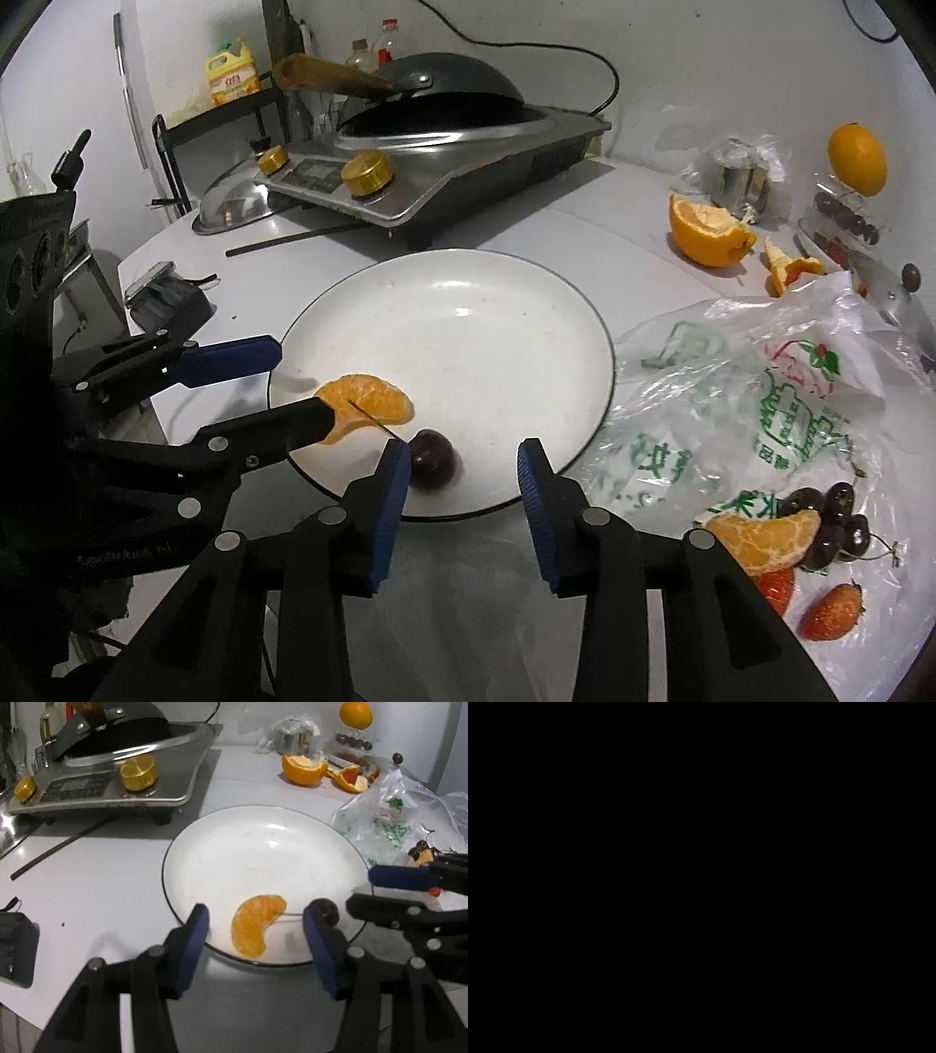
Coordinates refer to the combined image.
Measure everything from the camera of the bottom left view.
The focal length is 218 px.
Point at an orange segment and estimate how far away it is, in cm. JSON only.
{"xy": [256, 927], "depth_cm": 14.7}
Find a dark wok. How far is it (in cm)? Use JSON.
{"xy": [127, 737], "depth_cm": 27.3}
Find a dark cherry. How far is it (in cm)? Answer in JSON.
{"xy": [329, 910], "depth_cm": 15.7}
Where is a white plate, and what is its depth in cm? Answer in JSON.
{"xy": [266, 854], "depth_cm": 23.0}
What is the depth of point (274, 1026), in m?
0.111
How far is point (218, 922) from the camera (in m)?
0.158
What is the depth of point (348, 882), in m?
0.196
